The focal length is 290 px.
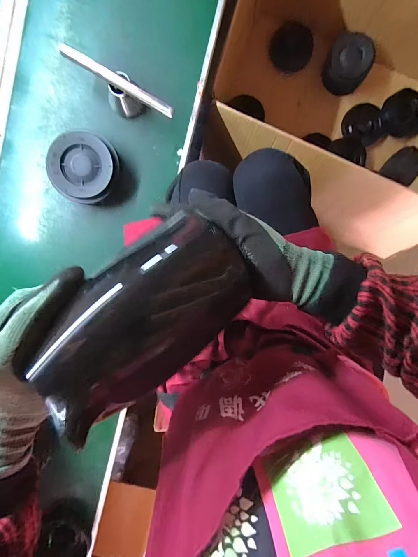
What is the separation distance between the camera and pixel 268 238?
26.1 cm

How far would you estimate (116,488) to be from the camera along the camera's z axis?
0.675m

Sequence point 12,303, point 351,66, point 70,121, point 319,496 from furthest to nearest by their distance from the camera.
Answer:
point 351,66
point 70,121
point 12,303
point 319,496

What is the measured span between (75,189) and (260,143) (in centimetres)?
37.1

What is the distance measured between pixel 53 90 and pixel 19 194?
199 millimetres

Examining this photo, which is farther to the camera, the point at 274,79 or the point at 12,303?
the point at 274,79

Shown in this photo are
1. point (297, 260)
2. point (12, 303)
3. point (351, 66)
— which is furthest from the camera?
point (351, 66)

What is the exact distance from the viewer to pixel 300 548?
0.161 m

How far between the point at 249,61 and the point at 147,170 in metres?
0.555

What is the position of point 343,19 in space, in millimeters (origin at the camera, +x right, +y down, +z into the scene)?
(367, -706, 793)

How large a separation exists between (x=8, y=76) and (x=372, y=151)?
977 mm

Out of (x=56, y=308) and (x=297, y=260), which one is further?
(x=297, y=260)

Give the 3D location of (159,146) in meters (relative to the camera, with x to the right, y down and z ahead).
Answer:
(-0.093, -0.248, 0.545)

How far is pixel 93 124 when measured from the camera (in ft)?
1.773

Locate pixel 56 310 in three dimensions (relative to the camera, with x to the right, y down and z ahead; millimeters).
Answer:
(-118, 25, 225)

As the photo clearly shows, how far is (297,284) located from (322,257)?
0.034 meters

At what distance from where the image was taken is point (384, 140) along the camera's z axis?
0.923 metres

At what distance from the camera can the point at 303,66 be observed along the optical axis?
0.867 meters

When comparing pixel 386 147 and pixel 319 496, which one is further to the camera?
pixel 386 147

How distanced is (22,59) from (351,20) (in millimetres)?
829

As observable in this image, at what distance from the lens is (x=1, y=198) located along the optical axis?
0.549 m

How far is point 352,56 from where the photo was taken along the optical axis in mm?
801

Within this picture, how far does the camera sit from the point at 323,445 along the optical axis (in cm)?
20.6
